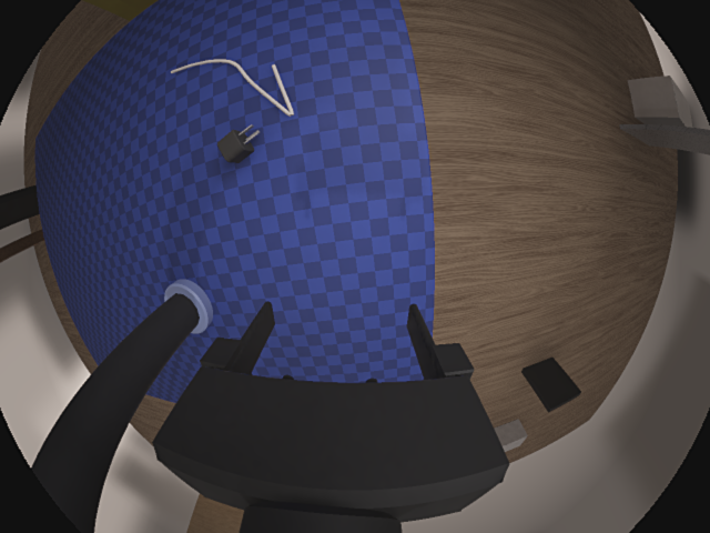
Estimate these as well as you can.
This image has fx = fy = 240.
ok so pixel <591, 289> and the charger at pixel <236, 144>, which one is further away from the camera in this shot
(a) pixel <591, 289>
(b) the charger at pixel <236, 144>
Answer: a
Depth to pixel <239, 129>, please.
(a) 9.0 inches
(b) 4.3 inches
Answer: a
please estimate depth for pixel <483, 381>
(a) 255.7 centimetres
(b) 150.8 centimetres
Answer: b
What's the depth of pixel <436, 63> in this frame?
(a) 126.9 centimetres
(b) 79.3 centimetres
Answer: b
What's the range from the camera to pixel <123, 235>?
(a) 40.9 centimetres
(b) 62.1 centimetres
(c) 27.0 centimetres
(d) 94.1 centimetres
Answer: c
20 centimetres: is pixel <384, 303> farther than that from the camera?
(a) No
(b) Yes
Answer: b
